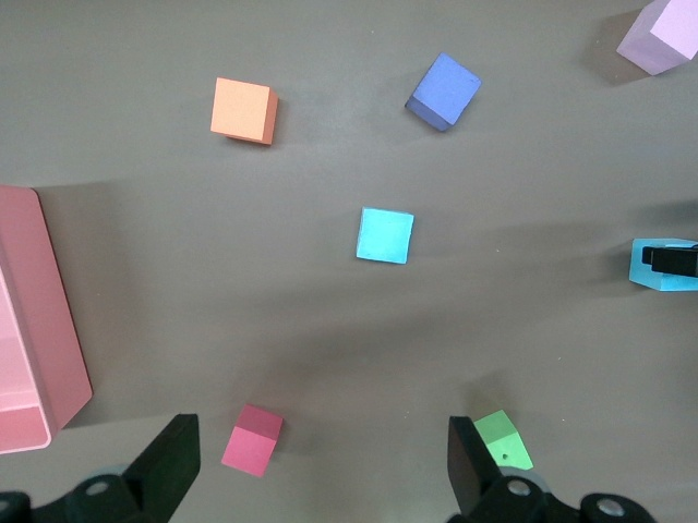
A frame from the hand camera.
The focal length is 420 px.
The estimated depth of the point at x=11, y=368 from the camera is 58.6 centimetres.
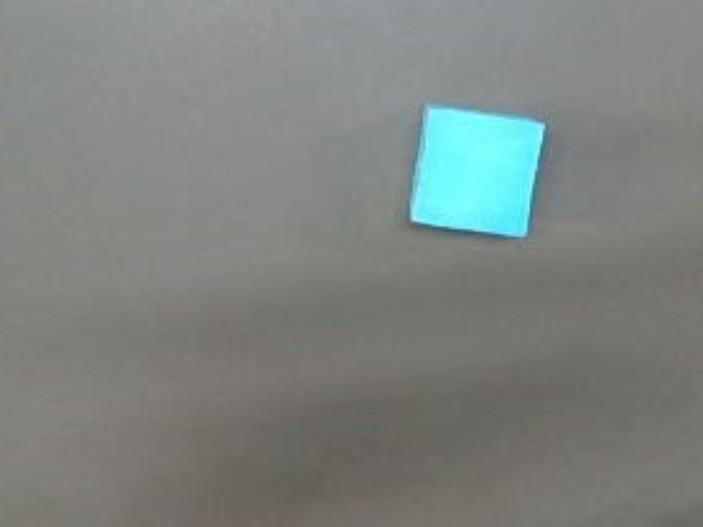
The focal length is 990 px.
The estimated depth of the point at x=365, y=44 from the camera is 55.1 centimetres.
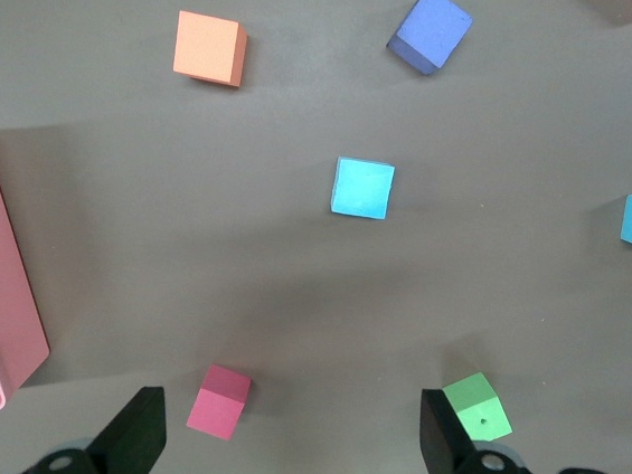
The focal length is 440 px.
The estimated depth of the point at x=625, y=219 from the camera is 54.9 centimetres.
